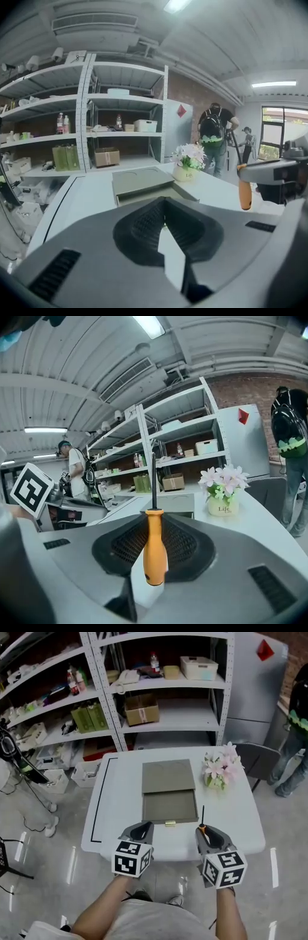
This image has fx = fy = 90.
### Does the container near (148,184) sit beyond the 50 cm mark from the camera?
No

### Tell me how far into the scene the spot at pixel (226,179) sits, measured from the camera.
196 cm

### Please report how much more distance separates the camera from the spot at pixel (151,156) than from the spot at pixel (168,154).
27 cm

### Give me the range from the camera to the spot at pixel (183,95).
188 cm

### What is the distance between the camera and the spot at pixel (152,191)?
36 cm

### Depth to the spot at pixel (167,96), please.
176 cm

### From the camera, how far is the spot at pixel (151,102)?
112 cm

